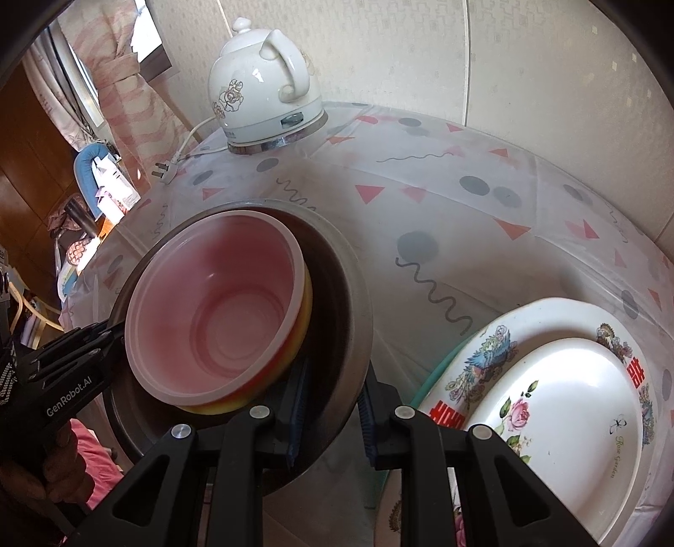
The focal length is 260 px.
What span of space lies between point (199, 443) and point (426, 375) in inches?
4.73

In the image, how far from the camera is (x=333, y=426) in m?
0.088

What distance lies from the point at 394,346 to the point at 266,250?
0.094m

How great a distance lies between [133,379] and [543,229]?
335 millimetres

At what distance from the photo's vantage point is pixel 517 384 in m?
0.094

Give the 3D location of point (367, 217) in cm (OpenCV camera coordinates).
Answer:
(2.9, -6.2, 20.2)

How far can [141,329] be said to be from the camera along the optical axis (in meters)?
0.127

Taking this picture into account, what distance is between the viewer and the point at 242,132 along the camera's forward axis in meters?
0.274

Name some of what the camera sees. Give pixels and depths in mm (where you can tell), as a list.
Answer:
- pink plastic bowl [219,311]: 169 mm
- steel bowl [337,294]: 116 mm
- larger bird-patterned plate [505,332]: 105 mm
- white kettle [265,92]: 227 mm
- teal plate [438,374]
- small rose plate [547,404]

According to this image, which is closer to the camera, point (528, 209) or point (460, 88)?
point (528, 209)

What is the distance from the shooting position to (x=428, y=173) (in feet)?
0.724

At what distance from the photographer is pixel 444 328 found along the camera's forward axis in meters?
0.147

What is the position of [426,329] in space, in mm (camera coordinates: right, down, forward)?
(58, 21, 150)

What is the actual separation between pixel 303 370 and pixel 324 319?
26 millimetres

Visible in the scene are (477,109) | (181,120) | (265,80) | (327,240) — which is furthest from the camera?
(181,120)

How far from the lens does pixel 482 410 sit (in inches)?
3.55

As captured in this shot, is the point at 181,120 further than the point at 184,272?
Yes

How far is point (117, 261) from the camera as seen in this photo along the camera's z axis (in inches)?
9.88
